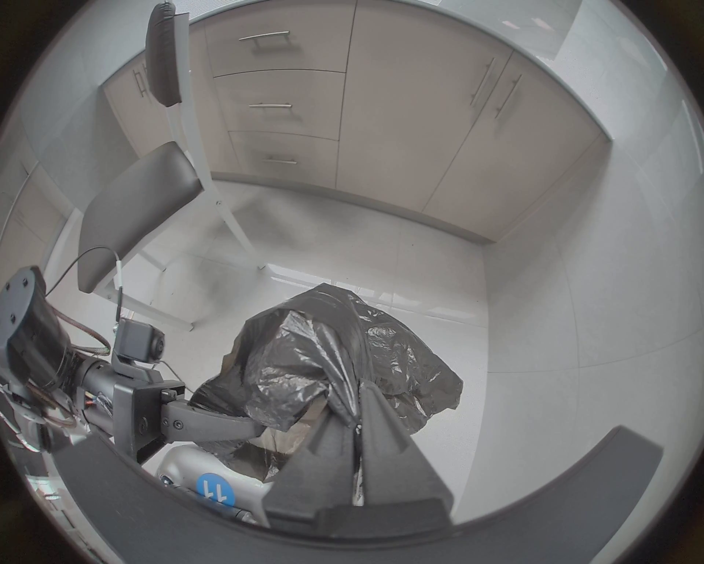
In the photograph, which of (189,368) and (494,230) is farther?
(494,230)

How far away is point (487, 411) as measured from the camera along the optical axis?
564 millimetres

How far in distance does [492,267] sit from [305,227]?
2.898 ft

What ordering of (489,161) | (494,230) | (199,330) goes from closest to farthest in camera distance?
(489,161) < (199,330) < (494,230)

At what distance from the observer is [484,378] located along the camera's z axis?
0.637 metres

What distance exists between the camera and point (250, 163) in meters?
0.680

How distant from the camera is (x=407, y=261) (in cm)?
78.9

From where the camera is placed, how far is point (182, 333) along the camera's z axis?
556 mm

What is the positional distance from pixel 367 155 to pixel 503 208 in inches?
21.82

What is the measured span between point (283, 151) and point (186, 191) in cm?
45.5

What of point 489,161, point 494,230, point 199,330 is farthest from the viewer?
point 494,230

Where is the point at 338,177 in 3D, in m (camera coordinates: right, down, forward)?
(-0.053, -0.416, 0.689)

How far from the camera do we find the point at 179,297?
0.602 meters

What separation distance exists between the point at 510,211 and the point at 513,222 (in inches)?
2.53

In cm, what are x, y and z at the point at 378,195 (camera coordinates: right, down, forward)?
(10.7, -35.6, 73.0)

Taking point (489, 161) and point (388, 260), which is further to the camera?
point (388, 260)

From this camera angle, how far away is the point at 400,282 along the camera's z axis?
750 mm

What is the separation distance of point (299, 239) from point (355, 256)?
24.5cm

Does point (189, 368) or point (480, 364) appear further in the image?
point (480, 364)

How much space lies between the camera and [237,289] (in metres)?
0.652

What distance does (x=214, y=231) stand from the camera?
732mm

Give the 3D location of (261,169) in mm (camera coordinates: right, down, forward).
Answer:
(-395, -497, 706)

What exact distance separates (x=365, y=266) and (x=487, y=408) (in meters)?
0.769
